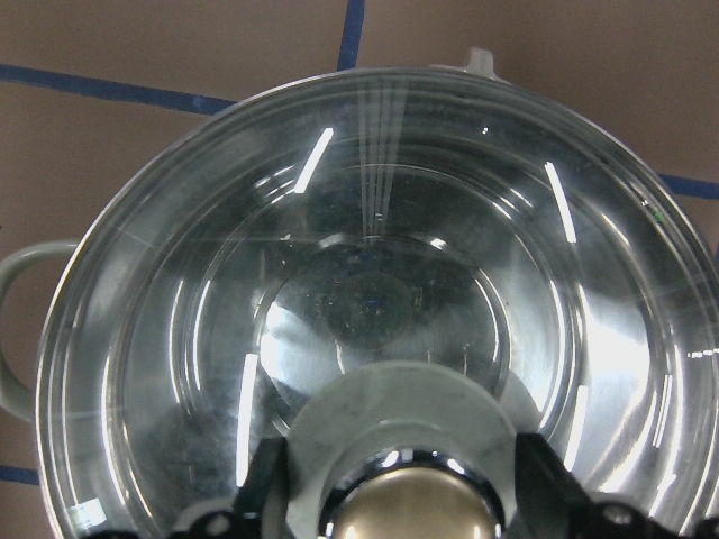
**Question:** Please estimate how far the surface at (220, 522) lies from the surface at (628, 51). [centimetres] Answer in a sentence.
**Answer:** The straight-line distance between the surface at (220, 522) and the surface at (628, 51) is 31.3 cm.

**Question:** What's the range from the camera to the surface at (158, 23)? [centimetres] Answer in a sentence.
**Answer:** The depth of the surface at (158, 23) is 28.7 cm.

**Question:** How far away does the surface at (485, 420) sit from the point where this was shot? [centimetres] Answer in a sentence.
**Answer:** The surface at (485, 420) has a depth from the camera of 14.8 cm.

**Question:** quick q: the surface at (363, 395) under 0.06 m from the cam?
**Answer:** no

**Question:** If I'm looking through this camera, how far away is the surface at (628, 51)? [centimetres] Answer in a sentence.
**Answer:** Relative to the camera, the surface at (628, 51) sits at a depth of 29.4 cm.

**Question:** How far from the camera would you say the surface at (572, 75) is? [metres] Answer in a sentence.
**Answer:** From the lens, the surface at (572, 75) is about 0.295 m away.

